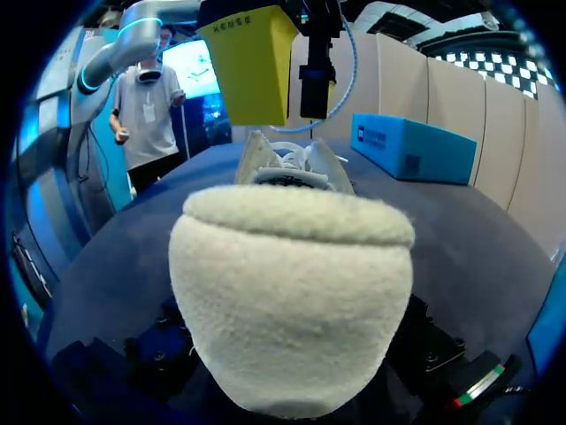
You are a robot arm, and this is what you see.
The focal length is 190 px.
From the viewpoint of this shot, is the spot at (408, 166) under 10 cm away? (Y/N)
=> N
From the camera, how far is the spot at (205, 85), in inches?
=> roughly 51.0 in
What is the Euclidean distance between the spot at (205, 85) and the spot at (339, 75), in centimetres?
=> roughly 128.8 cm
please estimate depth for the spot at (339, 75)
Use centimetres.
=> roughly 138.4 cm
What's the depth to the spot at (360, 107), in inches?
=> roughly 59.2 in
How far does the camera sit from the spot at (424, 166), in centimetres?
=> roughly 35.4 cm
